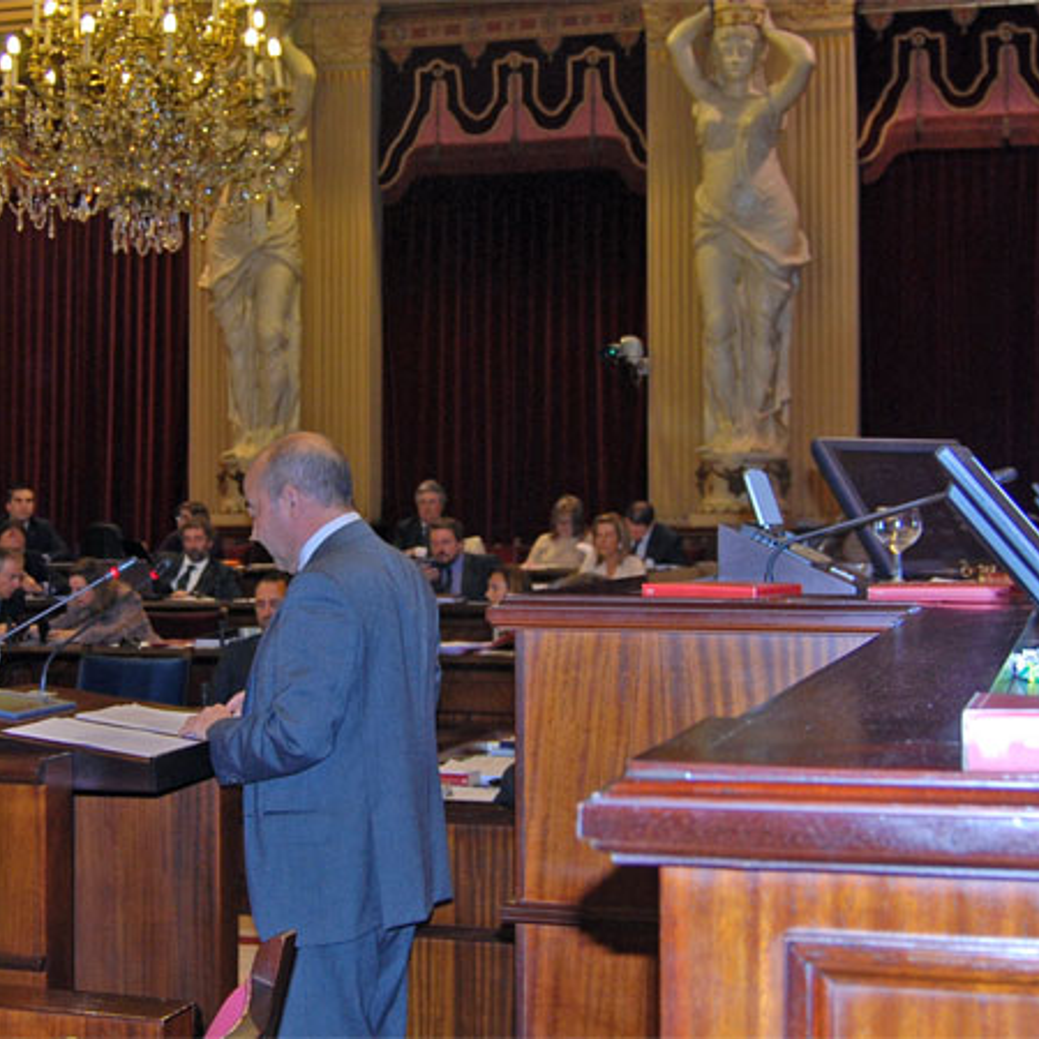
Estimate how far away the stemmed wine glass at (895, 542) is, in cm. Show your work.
Opposite edges: (879, 519), (903, 579)
Physical span ~ 10.9 cm
Apparent span = sqrt((903 - 879)**2 + (579 - 519)**2) = 65 px
Focal length ~ 1800 px
Depth = focal length * physical span / apparent span = 1800 * 10.9 / 65 = 301.8 cm
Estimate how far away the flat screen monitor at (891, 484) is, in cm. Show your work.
Opposite edges: (810, 444), (985, 560)
Physical span ~ 37.9 cm
Apparent span = sqrt((985 - 810)**2 + (560 - 444)**2) = 210 px
Depth = focal length * physical span / apparent span = 1800 * 37.9 / 210 = 324.9 cm
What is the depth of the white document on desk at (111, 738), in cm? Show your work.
Opposite edges: (6, 731), (195, 744)
Physical span ~ 31.2 cm
Apparent span = sqrt((195 - 6)**2 + (744 - 731)**2) = 189 px
Depth = focal length * physical span / apparent span = 1800 * 31.2 / 189 = 297.1 cm
